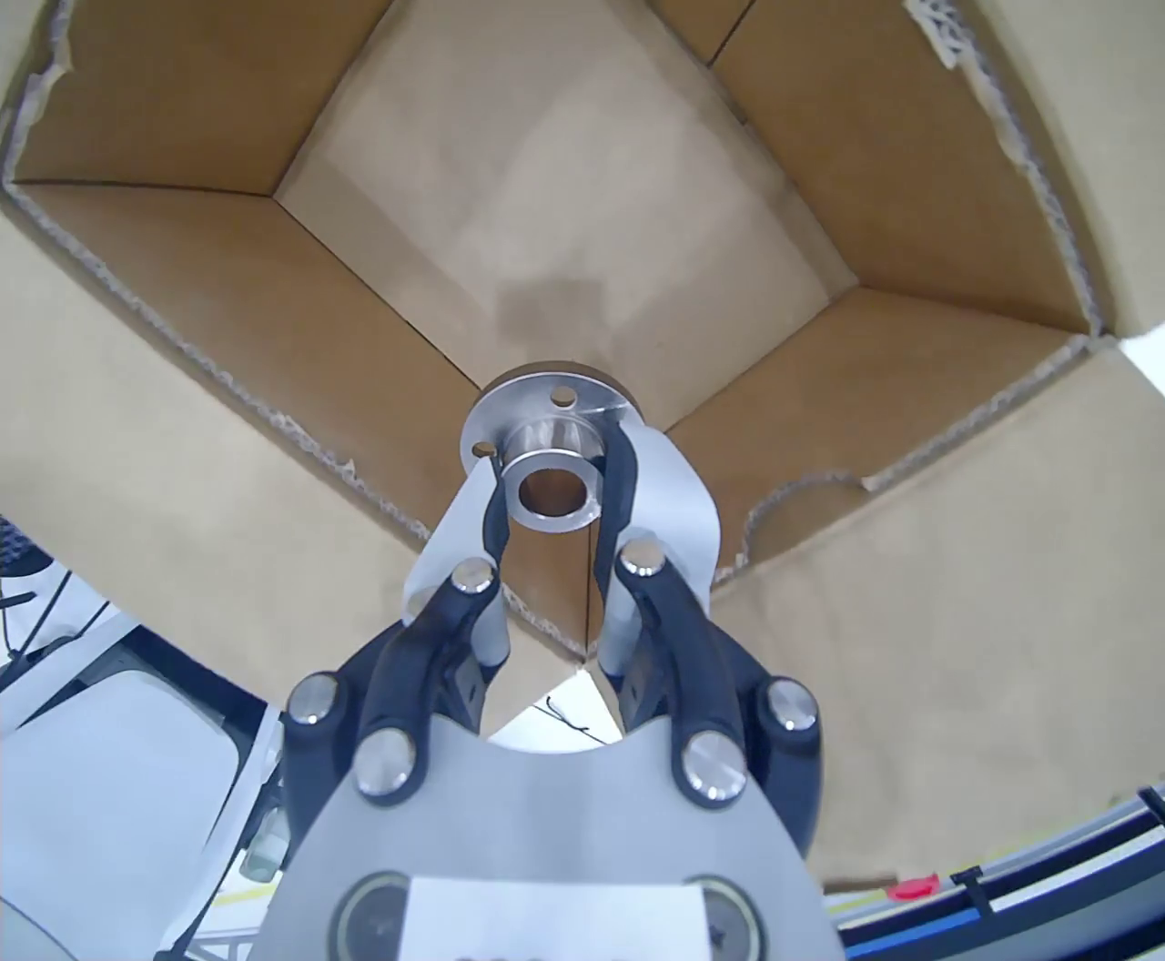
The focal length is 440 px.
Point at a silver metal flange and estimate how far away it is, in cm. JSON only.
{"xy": [543, 415], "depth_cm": 13.1}
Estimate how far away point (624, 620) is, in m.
0.089
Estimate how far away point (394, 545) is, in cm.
17.3
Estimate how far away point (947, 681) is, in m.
0.135
